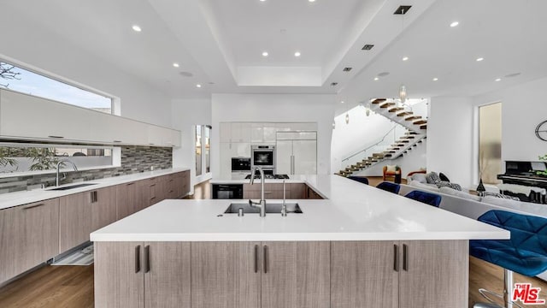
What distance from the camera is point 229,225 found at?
142 cm

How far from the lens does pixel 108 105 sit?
4.21m

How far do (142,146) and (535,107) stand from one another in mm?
9630

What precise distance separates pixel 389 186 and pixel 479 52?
3153 mm

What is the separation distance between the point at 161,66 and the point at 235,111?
188cm

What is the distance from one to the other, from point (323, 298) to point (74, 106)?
12.3ft

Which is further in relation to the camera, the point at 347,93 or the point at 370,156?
the point at 370,156

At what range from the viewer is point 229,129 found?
217 inches

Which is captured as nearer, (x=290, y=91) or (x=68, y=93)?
(x=68, y=93)

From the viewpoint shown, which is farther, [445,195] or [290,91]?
[290,91]

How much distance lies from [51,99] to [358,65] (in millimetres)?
4334

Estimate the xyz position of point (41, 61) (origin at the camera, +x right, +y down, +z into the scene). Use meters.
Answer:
(-2.99, -1.19, 2.90)

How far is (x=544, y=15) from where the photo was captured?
2898 millimetres

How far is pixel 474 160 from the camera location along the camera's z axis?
24.3 feet

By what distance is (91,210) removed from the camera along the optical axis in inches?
117

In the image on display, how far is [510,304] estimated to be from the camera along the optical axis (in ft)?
5.11

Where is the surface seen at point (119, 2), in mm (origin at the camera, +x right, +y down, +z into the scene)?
(-1698, -1670, 2480)

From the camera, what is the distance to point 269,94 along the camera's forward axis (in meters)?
5.52

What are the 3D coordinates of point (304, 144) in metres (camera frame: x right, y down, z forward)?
(0.77, -0.24, 5.56)

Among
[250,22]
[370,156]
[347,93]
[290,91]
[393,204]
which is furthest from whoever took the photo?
[370,156]

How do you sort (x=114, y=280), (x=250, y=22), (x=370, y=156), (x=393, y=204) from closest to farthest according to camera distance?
(x=114, y=280), (x=393, y=204), (x=250, y=22), (x=370, y=156)

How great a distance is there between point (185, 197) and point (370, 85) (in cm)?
574

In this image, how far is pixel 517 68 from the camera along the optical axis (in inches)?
189
